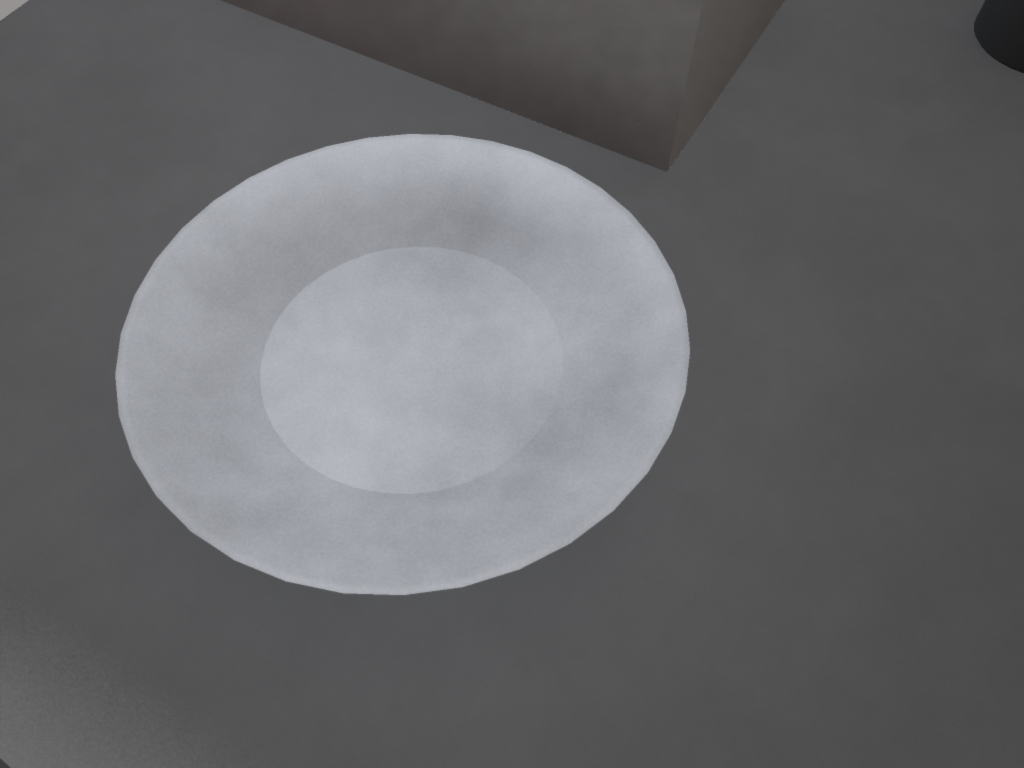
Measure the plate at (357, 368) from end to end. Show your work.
Actual size ≈ 17.2 cm
Edge pixels: (117, 390), (688, 338)
Size in pixels = √((688 - 117)² + (390 - 338)²) = 573 px
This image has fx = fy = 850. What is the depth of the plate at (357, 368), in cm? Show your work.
Distance = focal length · actual size / size in pixels = 850 · 17.2 / 573 = 25.5 cm
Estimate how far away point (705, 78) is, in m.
0.327
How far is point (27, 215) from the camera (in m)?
0.322
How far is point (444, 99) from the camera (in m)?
0.362
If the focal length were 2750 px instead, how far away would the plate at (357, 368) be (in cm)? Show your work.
Distance = focal length · actual size / size in pixels = 2750 · 17.2 / 573 = 82.5 cm
